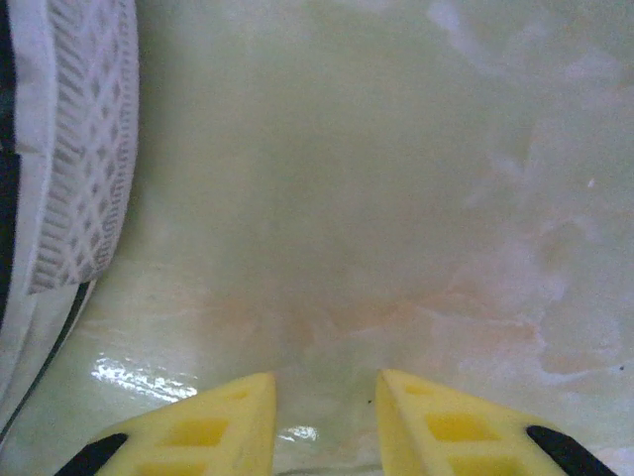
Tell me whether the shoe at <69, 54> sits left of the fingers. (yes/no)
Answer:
yes
